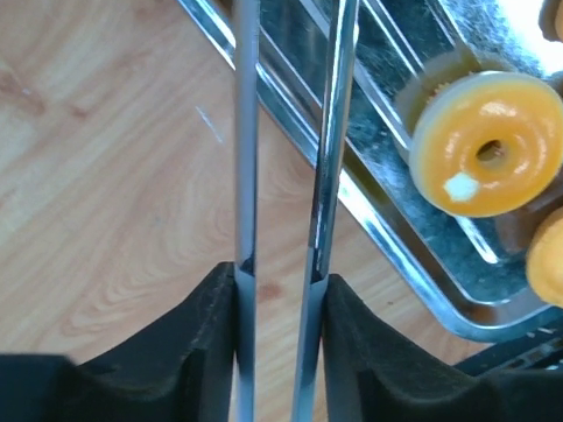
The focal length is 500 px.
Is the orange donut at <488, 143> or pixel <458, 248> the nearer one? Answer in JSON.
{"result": "orange donut at <488, 143>"}
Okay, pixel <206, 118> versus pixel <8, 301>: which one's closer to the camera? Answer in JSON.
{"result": "pixel <206, 118>"}
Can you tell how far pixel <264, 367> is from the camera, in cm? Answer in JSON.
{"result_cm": 32.4}
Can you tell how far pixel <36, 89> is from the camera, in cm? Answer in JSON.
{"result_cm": 24.7}
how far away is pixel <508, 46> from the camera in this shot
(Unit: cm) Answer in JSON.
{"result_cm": 22.9}
